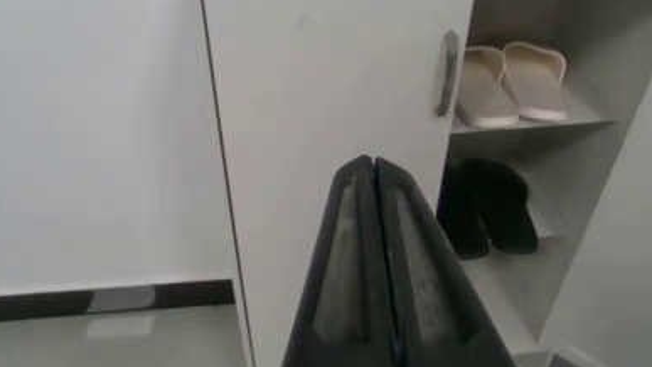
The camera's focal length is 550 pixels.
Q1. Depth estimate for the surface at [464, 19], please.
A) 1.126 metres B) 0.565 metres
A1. B

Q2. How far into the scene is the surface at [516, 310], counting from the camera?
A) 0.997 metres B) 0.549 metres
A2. A

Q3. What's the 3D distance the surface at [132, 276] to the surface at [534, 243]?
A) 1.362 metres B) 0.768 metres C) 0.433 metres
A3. B

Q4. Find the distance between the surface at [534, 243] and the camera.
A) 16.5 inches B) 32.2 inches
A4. B

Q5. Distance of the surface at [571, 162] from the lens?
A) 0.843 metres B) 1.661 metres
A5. A

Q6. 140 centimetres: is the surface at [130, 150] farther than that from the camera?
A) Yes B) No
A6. B

